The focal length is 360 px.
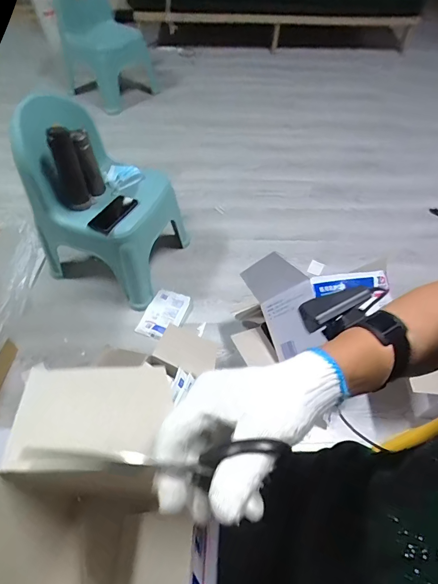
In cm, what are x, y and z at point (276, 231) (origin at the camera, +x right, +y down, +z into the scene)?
(26.9, -28.5, 168.2)

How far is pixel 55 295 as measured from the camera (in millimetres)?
1281

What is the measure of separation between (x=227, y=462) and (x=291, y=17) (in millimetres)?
2596

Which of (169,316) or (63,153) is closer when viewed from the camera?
(63,153)

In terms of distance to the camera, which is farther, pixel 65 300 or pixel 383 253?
pixel 383 253

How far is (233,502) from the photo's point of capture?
0.206 meters

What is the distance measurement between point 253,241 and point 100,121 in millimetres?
1266

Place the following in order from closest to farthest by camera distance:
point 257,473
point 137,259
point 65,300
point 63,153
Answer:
1. point 257,473
2. point 63,153
3. point 137,259
4. point 65,300

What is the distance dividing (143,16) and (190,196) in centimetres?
146.4

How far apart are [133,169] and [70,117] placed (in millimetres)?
256

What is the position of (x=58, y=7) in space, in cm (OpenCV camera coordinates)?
(-83.8, -148.2, 187.9)

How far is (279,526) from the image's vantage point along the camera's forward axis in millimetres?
443

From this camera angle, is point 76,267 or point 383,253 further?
point 383,253

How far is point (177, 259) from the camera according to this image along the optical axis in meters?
1.460

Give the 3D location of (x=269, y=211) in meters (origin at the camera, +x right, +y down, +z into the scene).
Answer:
(0.236, -0.376, 1.670)

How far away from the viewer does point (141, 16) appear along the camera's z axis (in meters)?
2.276

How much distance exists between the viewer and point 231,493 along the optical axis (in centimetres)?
20.9

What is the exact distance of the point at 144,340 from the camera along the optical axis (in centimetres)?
124.1

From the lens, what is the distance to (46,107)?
36.84 inches

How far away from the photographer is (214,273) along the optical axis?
146.0 cm

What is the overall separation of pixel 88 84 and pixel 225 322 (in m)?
1.594

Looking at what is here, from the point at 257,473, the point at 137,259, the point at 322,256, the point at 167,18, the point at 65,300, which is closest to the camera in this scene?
the point at 257,473

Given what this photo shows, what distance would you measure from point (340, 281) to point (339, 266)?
69.5 cm
